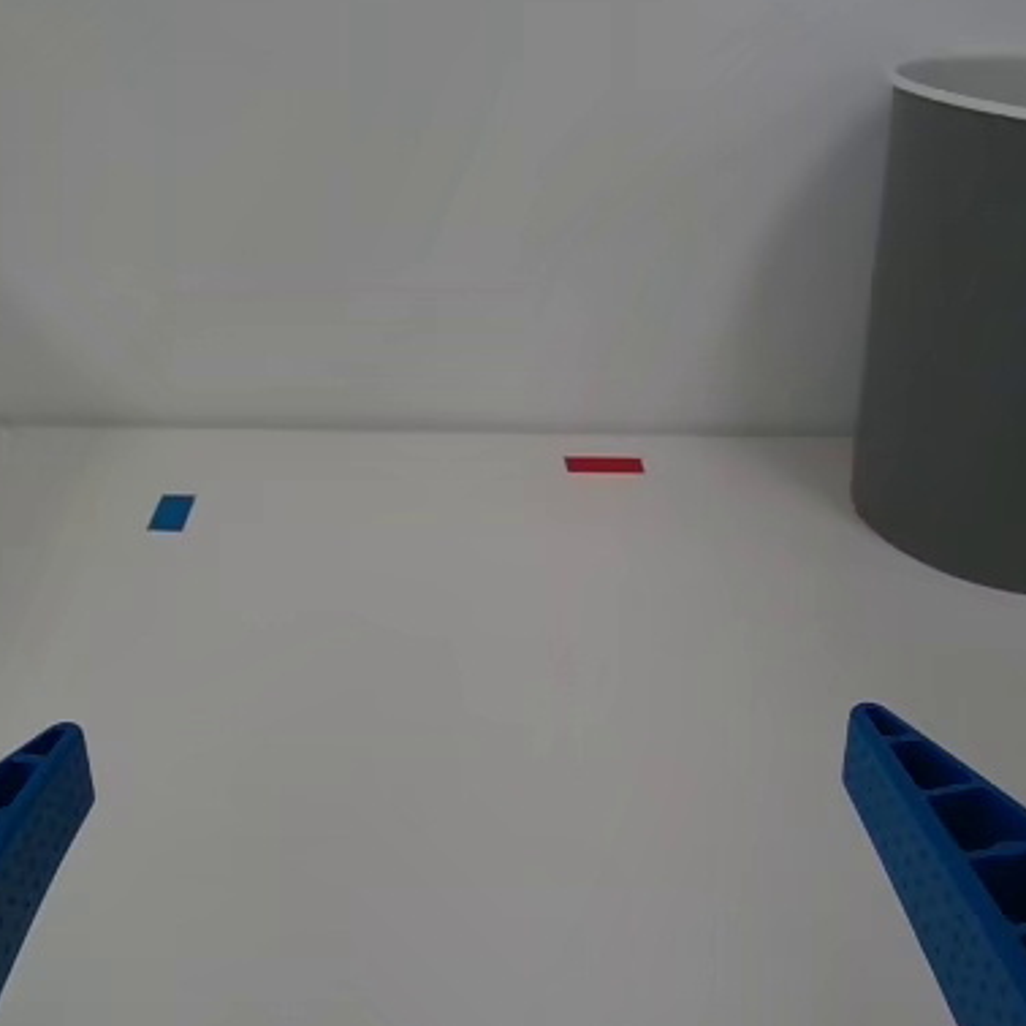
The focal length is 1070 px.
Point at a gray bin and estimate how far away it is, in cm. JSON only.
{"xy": [997, 362], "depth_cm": 47.0}
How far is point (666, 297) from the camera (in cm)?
63.4
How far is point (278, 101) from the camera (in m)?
0.57
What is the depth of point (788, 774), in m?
0.41
